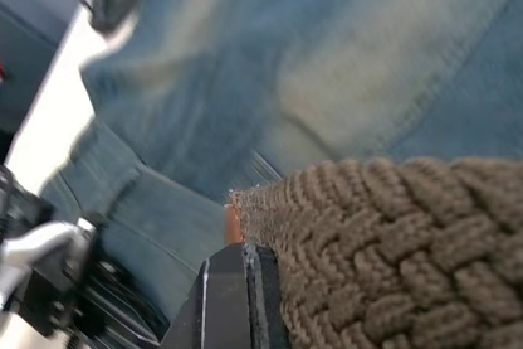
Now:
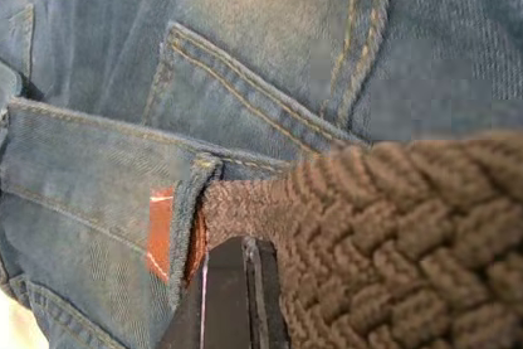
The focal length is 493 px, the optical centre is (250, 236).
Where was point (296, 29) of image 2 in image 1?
hidden
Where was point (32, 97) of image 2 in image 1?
[147, 174]
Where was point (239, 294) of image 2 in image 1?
on the gripper
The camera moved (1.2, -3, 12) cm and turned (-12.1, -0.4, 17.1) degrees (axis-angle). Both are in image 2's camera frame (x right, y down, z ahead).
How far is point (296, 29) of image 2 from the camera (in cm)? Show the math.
Match in image 1: hidden, so can't triangulate
Estimated depth ≈ 15.2 cm
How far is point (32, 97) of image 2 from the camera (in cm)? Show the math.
Match in image 1: (147, 174)
Lens distortion: small
Corrected for the turn = (147, 174) rotated by (12.1, 0.4, -17.1) degrees = (116, 100)
Disparity in x = 116 - 32 = 84 px
Pixels from centre = 116 - 250 = -134 px
Depth = (focal length × move right - pixels from centre × move ahead) / disparity = (493 × 1.2 - (-134) × 12) / 84 = (591.6 - (-1608)) / 84 = 2199.6 / 84 = 26.2 cm
